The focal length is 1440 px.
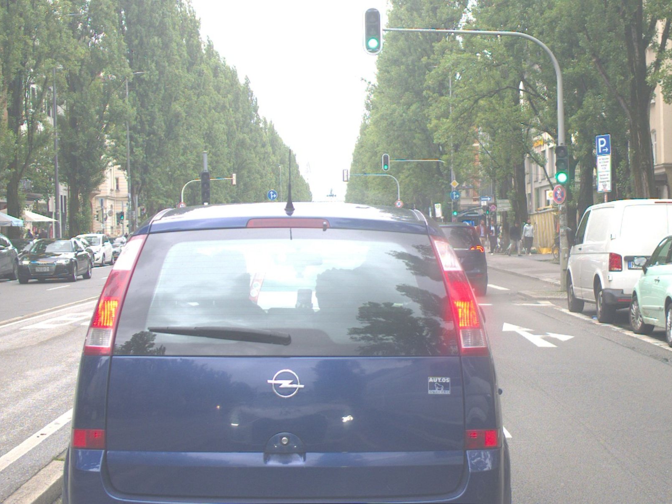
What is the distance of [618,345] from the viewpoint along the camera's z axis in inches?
735

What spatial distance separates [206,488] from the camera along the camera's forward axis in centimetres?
492

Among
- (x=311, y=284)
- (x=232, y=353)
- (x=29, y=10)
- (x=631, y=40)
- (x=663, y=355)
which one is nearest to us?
(x=232, y=353)

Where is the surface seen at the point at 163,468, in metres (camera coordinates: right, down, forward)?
(-0.59, 0.74, 4.95)

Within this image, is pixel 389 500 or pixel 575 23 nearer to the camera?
pixel 389 500

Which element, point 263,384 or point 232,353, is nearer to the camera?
point 263,384

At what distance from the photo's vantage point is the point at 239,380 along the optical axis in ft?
16.3

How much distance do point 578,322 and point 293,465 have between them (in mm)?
18743

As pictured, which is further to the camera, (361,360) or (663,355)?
(663,355)

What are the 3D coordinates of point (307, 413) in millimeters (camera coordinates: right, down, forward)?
(-99, 547, 4923)

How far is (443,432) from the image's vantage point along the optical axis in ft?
16.3

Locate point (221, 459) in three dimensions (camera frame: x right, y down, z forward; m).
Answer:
(-0.39, 0.71, 4.94)

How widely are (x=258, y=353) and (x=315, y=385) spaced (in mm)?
246

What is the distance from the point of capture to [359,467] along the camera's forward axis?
4930 millimetres

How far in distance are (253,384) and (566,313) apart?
825 inches

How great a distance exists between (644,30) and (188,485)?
41.0m

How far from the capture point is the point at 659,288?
64.2 feet

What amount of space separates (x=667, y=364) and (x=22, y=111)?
2463 inches

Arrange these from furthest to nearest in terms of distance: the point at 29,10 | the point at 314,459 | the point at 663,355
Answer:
the point at 29,10
the point at 663,355
the point at 314,459

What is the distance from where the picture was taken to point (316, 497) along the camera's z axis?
4890mm

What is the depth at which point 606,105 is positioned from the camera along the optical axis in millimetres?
44739

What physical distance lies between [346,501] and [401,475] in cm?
21

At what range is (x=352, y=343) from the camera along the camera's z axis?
213 inches
